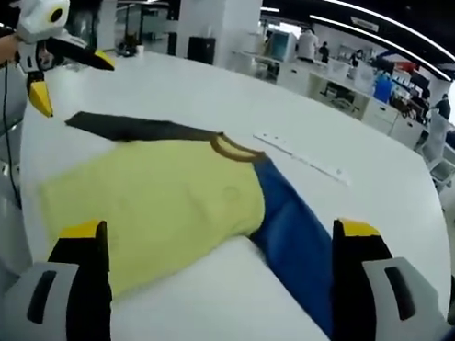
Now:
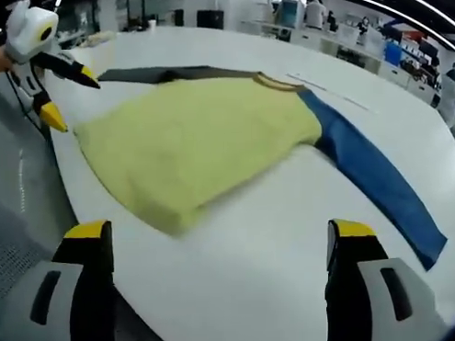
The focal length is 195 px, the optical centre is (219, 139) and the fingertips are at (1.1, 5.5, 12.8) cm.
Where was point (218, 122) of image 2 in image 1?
[156, 204]
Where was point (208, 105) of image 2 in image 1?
[153, 179]
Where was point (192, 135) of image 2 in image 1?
[129, 217]
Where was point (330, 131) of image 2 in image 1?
[273, 221]
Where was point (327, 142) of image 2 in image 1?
[265, 236]
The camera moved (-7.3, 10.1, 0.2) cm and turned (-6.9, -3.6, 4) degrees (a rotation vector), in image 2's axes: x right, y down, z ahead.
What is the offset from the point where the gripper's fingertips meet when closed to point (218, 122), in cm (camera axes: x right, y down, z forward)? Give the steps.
Same point in image 1: (156, 204)
Lens distortion: too large to triangulate
Estimated depth ≈ 30.4 cm
Right of the camera ≈ -0.3 cm
Down from the camera ≈ -2.6 cm
From the fingertips = (right, down, depth) - fingertips = (-0.3, -2.6, 30.4) - (1.1, 5.5, 12.8) = (-1.4, -8.1, 17.6) cm
Is that point where the fingertips would close? no
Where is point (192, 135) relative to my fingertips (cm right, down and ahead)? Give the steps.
Same point in image 1: (129, 217)
Lens distortion: too large to triangulate
Estimated depth ≈ 27.7 cm
Right of the camera = (x - centre x) * depth / focal length = (192 - 219) * 27.7 / 195 = -3.8 cm
Down from the camera = (y - centre y) * depth / focal length = (135 - 139) * 27.7 / 195 = -0.6 cm
From the fingertips = (right, down, depth) - fingertips = (-3.8, -0.6, 27.7) - (1.1, 5.5, 12.8) = (-4.9, -6.1, 14.9) cm
Is that point where the fingertips would close? no
